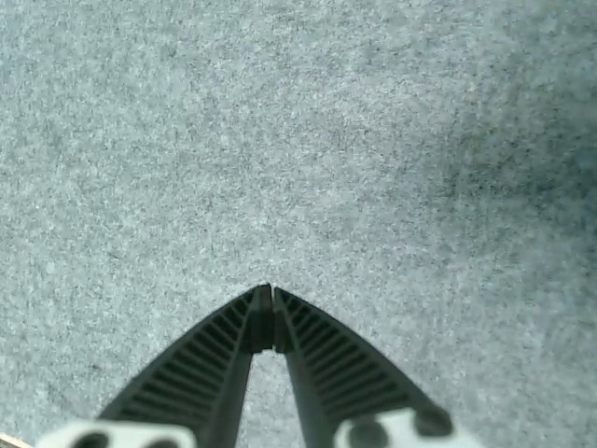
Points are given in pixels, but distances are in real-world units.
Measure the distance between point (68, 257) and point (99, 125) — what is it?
86mm

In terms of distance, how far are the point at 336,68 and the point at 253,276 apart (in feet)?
0.41

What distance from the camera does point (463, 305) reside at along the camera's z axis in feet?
0.73

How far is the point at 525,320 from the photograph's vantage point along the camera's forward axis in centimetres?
21.4

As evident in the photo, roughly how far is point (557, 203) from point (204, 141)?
18.7 centimetres

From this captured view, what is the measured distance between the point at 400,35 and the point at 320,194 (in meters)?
0.09

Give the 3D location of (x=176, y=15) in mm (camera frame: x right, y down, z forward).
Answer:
(-63, -114, 237)

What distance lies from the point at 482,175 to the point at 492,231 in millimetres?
28

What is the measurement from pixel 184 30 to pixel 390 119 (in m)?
0.12

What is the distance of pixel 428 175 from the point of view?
22.1 cm

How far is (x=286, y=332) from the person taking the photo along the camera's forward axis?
11.4 cm

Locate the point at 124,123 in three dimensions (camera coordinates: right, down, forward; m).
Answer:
(-0.098, -0.057, 0.253)

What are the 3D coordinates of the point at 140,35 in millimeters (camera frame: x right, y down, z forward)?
(-85, -105, 243)

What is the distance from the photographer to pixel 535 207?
0.21m

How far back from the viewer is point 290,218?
0.24 m

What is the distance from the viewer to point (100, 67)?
0.25 meters

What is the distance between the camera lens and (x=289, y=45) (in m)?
0.23

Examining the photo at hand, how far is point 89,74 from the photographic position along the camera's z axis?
25.4cm
